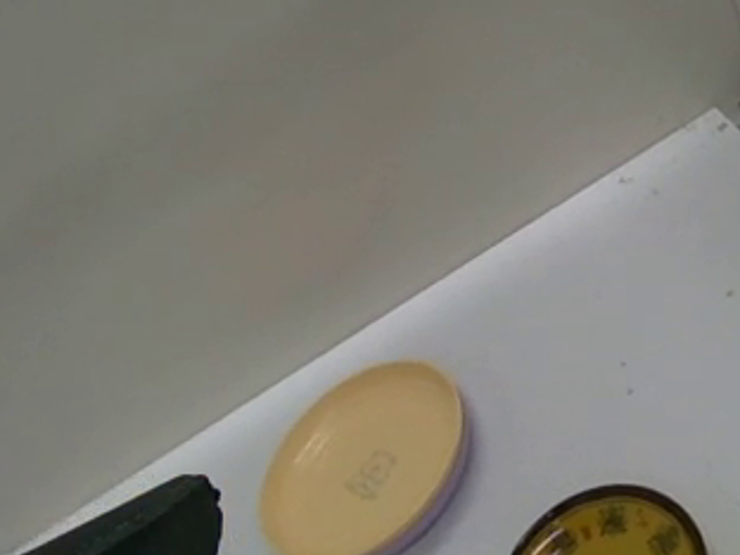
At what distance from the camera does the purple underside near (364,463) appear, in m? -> Estimated at 0.789m.
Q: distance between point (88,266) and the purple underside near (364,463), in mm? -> 293mm or so.
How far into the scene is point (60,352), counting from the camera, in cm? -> 89.9cm or so.
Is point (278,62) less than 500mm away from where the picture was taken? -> no
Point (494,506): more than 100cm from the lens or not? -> no
